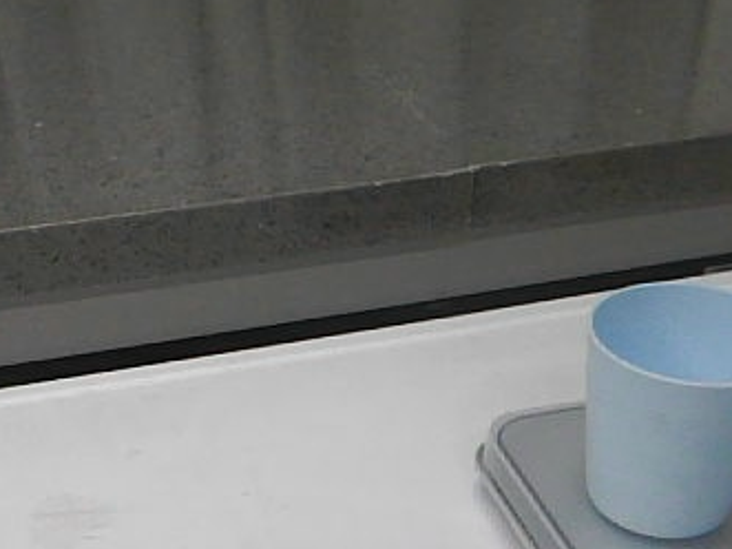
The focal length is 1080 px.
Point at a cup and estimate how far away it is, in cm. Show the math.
Position in the image: (688, 361)
Opposite edges: (617, 523), (715, 288)
Size in pixels = √((715 − 617)² + (523 − 288)²) = 255 px
Actual size ≈ 10.2 cm
Depth = focal length × actual size / size in pixels = 1080 × 10.2 / 255 = 43.2 cm
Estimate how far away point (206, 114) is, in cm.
70.5
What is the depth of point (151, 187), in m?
0.609
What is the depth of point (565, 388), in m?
0.602
